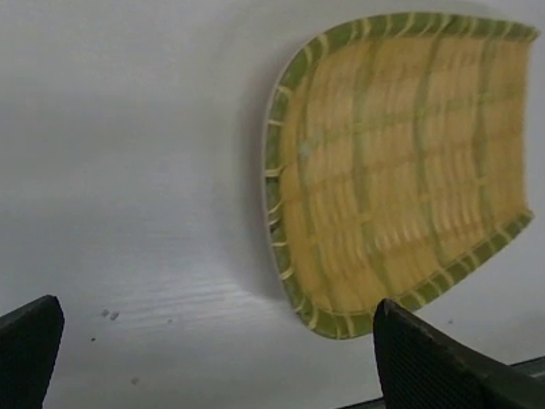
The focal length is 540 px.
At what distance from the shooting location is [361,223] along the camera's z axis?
0.33 meters

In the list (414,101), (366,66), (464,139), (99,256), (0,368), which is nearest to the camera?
(0,368)

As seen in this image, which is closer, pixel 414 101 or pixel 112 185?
pixel 112 185

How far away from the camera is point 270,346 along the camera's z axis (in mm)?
311

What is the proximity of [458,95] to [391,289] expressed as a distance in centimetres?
12.3

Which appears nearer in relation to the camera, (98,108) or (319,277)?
(98,108)

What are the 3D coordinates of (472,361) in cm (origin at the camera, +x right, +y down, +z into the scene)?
(3.7, 2.9, 9.9)

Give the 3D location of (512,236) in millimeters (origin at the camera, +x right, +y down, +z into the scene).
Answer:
(158, 21, 367)

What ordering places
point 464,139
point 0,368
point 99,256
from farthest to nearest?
1. point 464,139
2. point 99,256
3. point 0,368

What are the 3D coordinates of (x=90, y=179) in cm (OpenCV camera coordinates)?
(-8.2, -1.1, 23.8)

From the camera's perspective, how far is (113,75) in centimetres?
23.7

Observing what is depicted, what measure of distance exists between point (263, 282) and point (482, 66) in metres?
0.18

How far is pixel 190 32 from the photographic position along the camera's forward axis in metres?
0.25

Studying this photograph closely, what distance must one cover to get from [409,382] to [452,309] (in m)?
0.30

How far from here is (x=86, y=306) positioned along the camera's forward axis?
0.25m

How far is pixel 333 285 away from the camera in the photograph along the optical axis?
0.998 feet

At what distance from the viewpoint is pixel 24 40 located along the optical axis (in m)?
0.21

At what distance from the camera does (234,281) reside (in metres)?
0.29

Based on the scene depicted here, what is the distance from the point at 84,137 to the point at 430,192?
0.21m

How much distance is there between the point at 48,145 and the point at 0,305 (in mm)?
73

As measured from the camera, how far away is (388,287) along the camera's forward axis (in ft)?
1.07

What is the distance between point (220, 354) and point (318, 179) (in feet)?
0.36

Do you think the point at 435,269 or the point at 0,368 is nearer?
the point at 0,368
